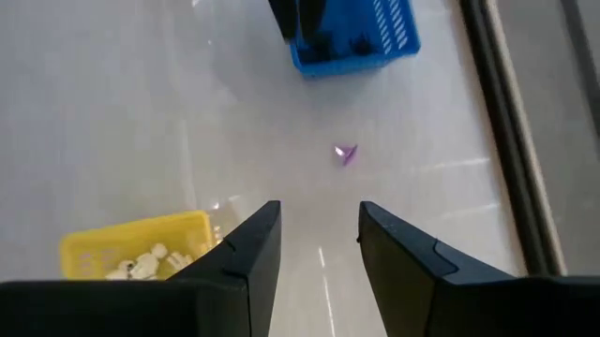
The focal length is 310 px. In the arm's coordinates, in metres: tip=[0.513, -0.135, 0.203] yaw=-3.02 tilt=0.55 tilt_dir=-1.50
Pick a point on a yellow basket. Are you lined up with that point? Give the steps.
Yellow basket: pixel (95, 248)
Spot straight below the gripper: (303, 224)
Gap right in the picture: about -0.176 m
Gap up in the picture: about -0.021 m
Picture right, in the arm's axes = (cos(yaw), sin(yaw)) = (cos(-3.02), sin(-3.02)) = (-0.993, -0.121)
Picture up, in the arm's axes = (-sin(yaw), cos(yaw)) = (0.121, -0.993)
Move = gap right * picture right + gap up * picture up = -0.176 * (-0.993, -0.121) + (-0.021) * (0.121, -0.993) = (0.172, 0.042) m
Target = tip + move = (0.513, -0.135) + (0.172, 0.042) = (0.685, -0.093) m
Distance to move = sqrt(0.172^2 + 0.042^2) = 0.177 m
Lined up (within 0.02 m)? 0.177 >= 0.02, so no
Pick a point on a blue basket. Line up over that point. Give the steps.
Blue basket: pixel (376, 20)
Spot straight below the gripper: (303, 224)
Gap right in the picture: about 0.077 m
Gap up in the picture: about 0.210 m
Picture right, in the arm's axes = (cos(yaw), sin(yaw)) = (cos(-3.02), sin(-3.02)) = (-0.993, -0.121)
Picture up, in the arm's axes = (-sin(yaw), cos(yaw)) = (0.121, -0.993)
Move = gap right * picture right + gap up * picture up = 0.077 * (-0.993, -0.121) + 0.210 * (0.121, -0.993) = (-0.051, -0.218) m
Target = tip + move = (0.513, -0.135) + (-0.051, -0.218) = (0.462, -0.353) m
Distance to move = sqrt((-0.051)^2 + (-0.218)^2) = 0.224 m
Already lined up (within 0.02 m)? 0.224 >= 0.02, so no
